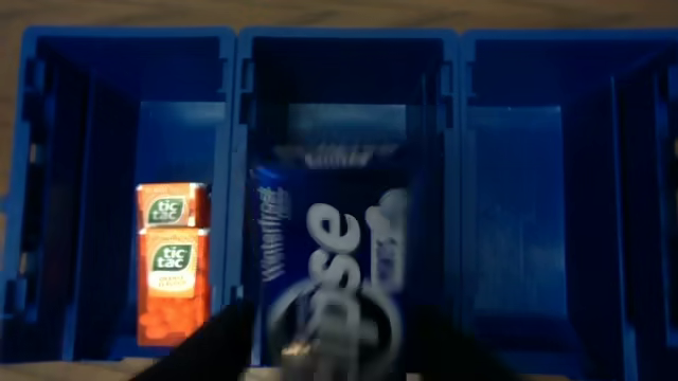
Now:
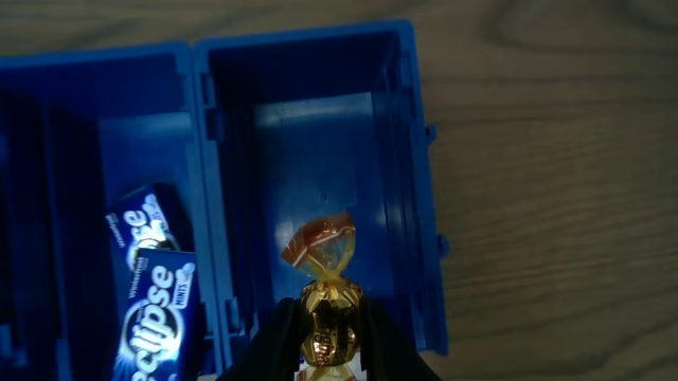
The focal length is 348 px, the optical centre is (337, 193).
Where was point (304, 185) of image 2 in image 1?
[482, 193]
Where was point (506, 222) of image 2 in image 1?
out of view
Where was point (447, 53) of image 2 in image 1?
hidden
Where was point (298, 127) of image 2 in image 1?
[480, 134]
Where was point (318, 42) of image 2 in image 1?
[579, 46]
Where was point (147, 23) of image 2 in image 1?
[340, 20]
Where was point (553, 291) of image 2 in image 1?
out of view
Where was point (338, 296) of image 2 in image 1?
moved
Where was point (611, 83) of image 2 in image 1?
out of view
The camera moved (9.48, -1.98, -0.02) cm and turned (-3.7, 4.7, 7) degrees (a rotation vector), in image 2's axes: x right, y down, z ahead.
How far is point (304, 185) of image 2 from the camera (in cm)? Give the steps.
Match in image 1: (482, 193)
Lens distortion: small
Corrected for the turn = (482, 193) rotated by (3.7, -4.7, -7) degrees = (448, 155)
Shift in x = 448 - 304 = 144 px
Pixels from centre = 448 - 337 = 111 px
Depth = (focal length * move right - pixels from centre * move ahead) / shift = (348 * 9.48 - 111 * (-0.02)) / 144 = (3299.04 - (-2.22)) / 144 = 3301.26 / 144 = 22.9 cm
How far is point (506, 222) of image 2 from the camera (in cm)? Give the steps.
Match in image 1: out of view, so can't triangulate
Depth by eye ≈ 23.7 cm
